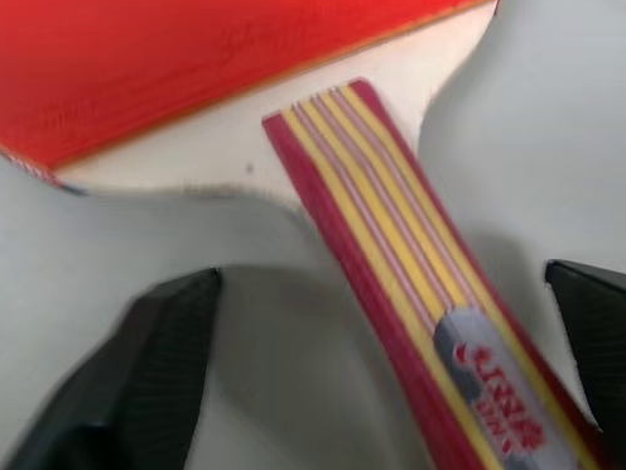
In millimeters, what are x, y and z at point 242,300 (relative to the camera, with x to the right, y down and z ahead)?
(-15, 14, 108)

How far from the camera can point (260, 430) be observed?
0.095 m

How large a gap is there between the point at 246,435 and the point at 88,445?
38 mm

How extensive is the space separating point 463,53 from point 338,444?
0.095 meters

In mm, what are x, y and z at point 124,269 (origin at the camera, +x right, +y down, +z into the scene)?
(-41, 8, 109)

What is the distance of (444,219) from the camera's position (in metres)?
0.097

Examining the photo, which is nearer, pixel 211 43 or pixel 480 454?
pixel 480 454

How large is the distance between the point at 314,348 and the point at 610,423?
0.054m

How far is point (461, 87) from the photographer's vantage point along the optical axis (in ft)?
0.439

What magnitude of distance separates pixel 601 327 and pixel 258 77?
0.085 metres

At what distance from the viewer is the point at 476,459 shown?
75mm

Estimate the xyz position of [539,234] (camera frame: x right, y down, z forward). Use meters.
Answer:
(0.054, 0.000, 0.116)

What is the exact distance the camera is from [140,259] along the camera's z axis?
0.364 ft

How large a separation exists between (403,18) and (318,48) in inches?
0.92

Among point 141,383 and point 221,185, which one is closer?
point 141,383

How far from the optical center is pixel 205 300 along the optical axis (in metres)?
0.090

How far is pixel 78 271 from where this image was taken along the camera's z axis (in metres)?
0.108

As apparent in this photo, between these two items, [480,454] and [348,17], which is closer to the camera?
[480,454]

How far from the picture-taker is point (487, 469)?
0.243 feet

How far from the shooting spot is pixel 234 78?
0.111 meters
